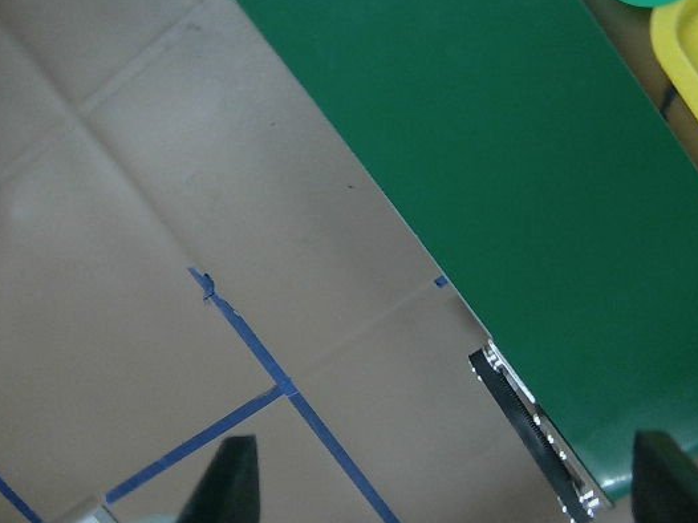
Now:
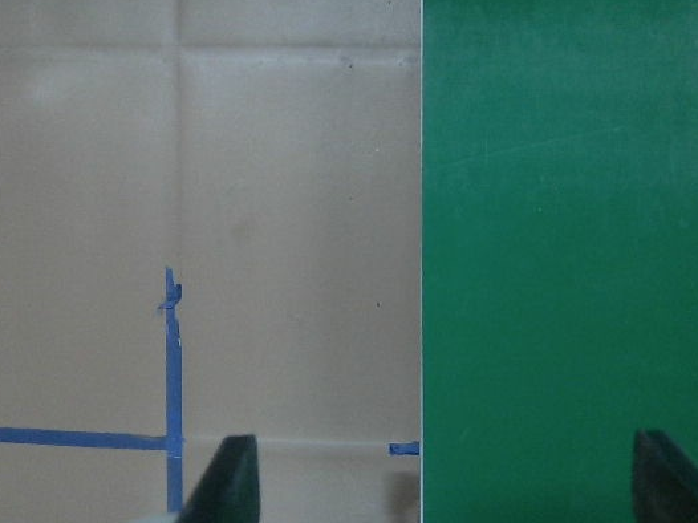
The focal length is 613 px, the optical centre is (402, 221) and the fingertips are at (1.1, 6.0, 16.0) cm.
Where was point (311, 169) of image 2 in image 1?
[229, 124]
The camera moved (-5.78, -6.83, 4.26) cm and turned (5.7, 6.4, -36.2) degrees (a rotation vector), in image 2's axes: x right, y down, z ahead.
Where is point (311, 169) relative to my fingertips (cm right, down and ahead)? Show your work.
In image 1: (229, 124)
Lens distortion: small
Without the rotation = (229, 124) rotated by (-5.7, -6.4, 36.2) degrees = (236, 75)
Parallax in y = 75 - 169 = -94 px
Pixels from centre = 75 - 221 = -146 px
Depth = (focal length * move down - pixels from centre * move ahead) / parallax = (613 * (-6.83) - (-146) * 4.26) / (-94) = (-4186.79 - (-621.96)) / (-94) = -3564.83 / (-94) = 37.9 cm
Right of the camera = (x - centre x) * depth / focal length = (311 - 402) * 37.9 / 613 = -5.6 cm
Down from the camera = (y - centre y) * depth / focal length = (169 - 221) * 37.9 / 613 = -3.2 cm
From the fingertips = (right, down, depth) - fingertips = (-5.6, -3.2, 37.9) - (1.1, 6.0, 16.0) = (-6.7, -9.2, 21.9) cm
If I closed now, would that point be between the fingertips? no
